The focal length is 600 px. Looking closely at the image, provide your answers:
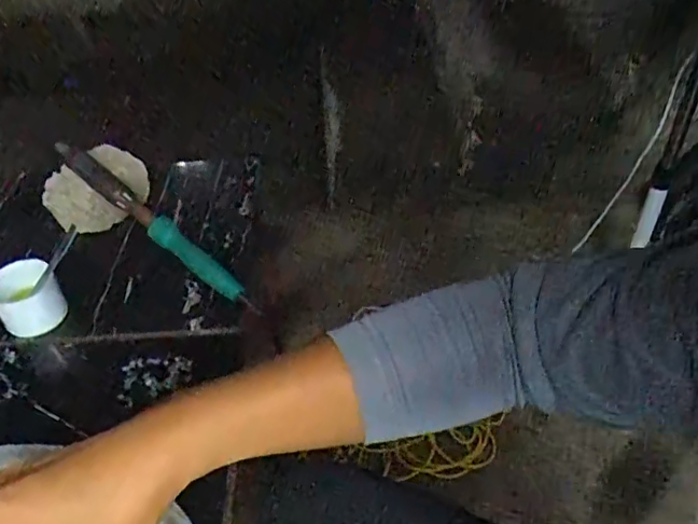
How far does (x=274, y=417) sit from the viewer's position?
1.151 ft

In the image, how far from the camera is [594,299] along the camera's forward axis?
1.081 feet

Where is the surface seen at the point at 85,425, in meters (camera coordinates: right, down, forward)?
(-0.242, 0.150, 0.555)

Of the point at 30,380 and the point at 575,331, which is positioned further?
the point at 30,380

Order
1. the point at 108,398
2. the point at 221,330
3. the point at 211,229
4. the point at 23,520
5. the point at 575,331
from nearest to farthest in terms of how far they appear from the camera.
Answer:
1. the point at 23,520
2. the point at 575,331
3. the point at 108,398
4. the point at 221,330
5. the point at 211,229

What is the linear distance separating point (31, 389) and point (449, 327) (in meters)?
0.434

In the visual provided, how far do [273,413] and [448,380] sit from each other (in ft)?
0.358

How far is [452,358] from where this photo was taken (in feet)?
1.201

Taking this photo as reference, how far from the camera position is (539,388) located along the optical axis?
14.39 inches

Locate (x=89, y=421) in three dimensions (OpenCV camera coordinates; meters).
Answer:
(-0.239, 0.147, 0.557)

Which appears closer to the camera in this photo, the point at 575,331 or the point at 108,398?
the point at 575,331

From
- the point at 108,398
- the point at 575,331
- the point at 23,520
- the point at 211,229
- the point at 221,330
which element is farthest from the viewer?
the point at 211,229

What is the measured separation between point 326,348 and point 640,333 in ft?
0.576

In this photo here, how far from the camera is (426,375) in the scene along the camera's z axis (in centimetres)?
37.5

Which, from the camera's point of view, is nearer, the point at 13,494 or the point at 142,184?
the point at 13,494

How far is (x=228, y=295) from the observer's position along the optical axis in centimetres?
63.8

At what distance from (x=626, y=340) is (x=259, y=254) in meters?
0.467

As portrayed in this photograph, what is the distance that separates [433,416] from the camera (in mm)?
385

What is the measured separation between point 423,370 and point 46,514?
21.5 cm

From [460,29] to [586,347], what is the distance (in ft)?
0.642

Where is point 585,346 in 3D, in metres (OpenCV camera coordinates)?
(0.135, 0.048, 0.344)

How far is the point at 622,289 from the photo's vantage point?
323 millimetres

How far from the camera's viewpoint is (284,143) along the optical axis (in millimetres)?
696
